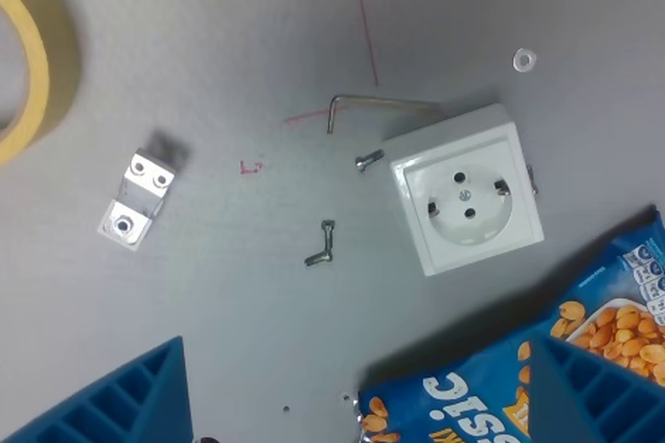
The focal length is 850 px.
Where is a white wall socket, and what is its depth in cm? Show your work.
Pixel: (464, 186)
Edges: (444, 120), (486, 257)
Size in pixels = sqrt((486 - 444)^2 + (257 - 120)^2) = 143 px
Real size ≈ 9.1 cm
Distance = focal length * real size / size in pixels = 850 * 9.1 / 143 = 54.1 cm
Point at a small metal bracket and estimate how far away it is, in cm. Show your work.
Pixel: (146, 181)
Edges: (119, 191), (160, 210)
Size in pixels = sqrt((160 - 119)^2 + (210 - 191)^2) = 45 px
Real size ≈ 2.8 cm
Distance = focal length * real size / size in pixels = 850 * 2.8 / 45 = 52.9 cm
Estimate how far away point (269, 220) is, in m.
0.588
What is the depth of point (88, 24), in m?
0.531
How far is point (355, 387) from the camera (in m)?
0.647
